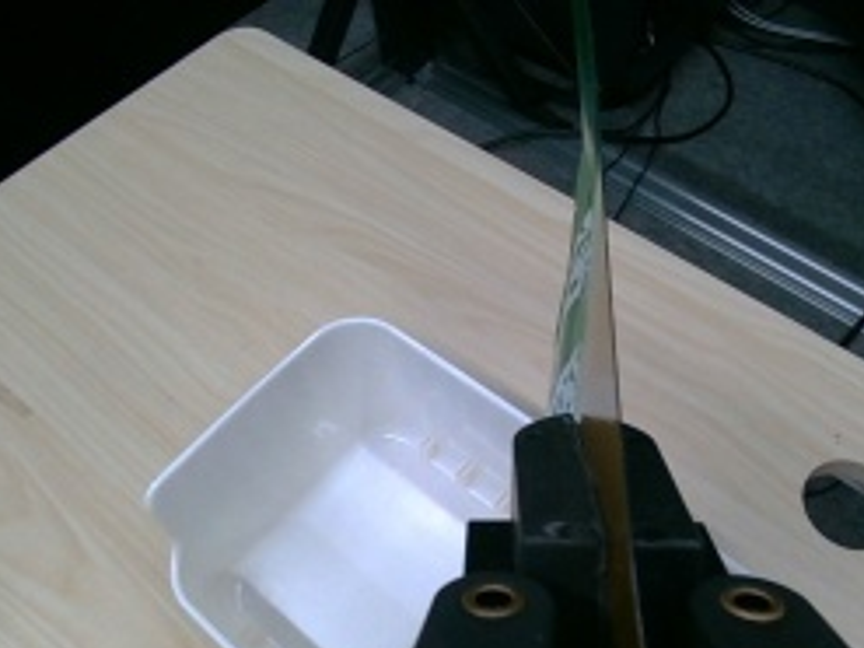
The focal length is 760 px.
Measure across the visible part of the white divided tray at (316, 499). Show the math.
Actual size: about 15.7 cm
Edges: (228, 646), (434, 354)
Apparent size = sqrt((434 - 228)^2 + (646 - 354)^2) = 357 px
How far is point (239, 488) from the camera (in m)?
0.343
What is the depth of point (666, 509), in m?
0.084
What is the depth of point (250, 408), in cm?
32.1
